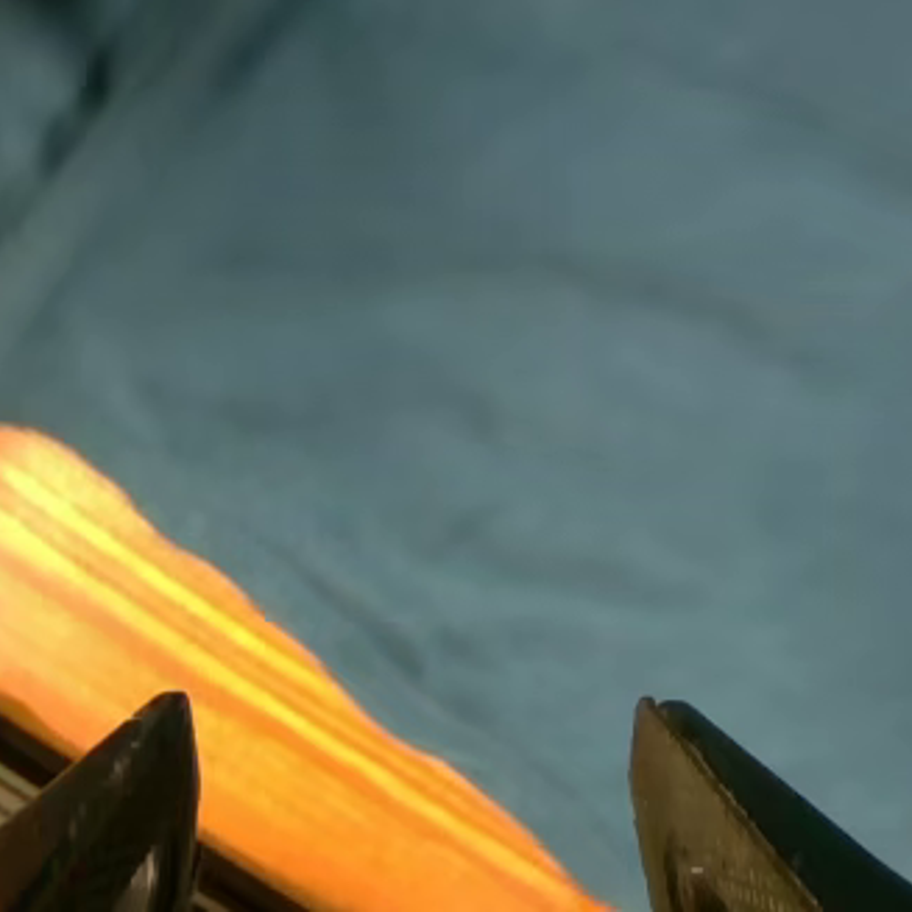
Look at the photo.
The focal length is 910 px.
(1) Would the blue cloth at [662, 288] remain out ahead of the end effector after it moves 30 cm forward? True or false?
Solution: False
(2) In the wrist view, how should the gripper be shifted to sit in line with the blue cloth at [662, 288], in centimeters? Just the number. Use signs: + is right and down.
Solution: (+5.2, -0.9)
